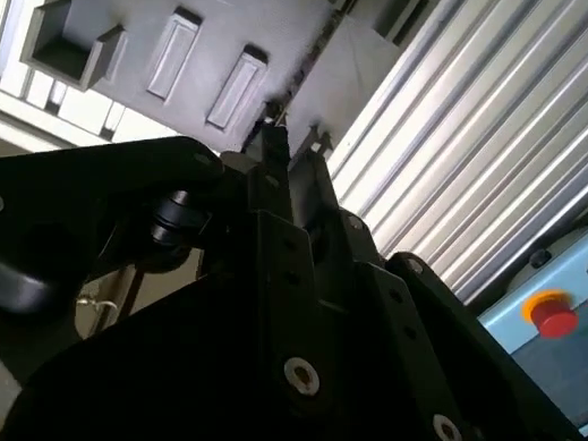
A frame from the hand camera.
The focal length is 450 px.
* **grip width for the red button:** 0.028 m.
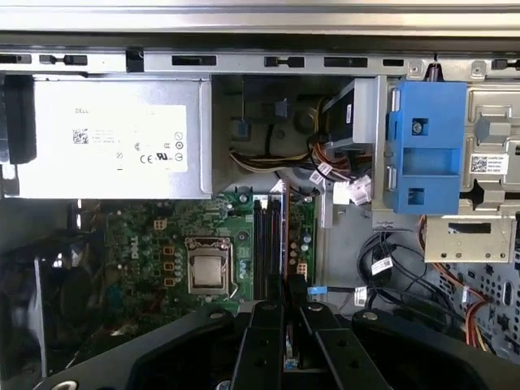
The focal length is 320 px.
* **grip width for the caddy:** 0.045 m.
